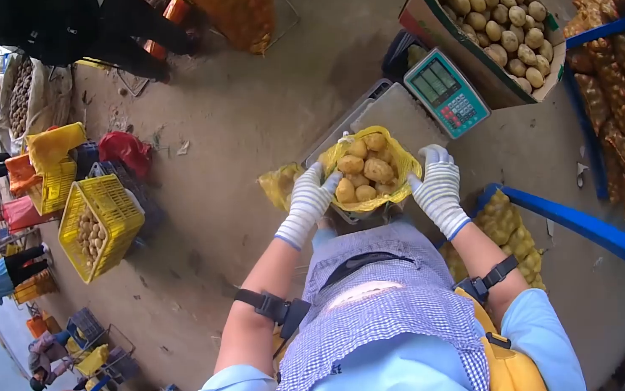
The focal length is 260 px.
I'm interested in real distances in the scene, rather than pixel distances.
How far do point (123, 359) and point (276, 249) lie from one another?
8.676ft

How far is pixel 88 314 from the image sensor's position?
5.446 ft

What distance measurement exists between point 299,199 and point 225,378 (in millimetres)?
297

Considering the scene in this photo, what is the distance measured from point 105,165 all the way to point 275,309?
144.3cm

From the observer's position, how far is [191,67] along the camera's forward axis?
1174mm

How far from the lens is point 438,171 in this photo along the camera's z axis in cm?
39.5

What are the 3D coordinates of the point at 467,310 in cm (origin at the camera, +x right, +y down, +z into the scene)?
(16.4, 12.0, 21.4)

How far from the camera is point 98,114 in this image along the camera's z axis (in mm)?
1315

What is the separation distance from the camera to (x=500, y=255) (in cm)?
34.1

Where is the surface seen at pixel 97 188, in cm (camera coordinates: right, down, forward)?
(-103.2, -3.2, 92.2)

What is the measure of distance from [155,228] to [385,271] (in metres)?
1.43

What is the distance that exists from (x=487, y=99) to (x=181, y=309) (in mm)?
2014

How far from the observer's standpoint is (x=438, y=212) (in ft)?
1.29

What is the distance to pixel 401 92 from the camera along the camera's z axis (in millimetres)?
645

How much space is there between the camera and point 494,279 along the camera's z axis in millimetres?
308

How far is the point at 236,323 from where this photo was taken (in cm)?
32.0

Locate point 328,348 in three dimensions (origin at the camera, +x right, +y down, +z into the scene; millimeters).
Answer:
(18, 147, 217)
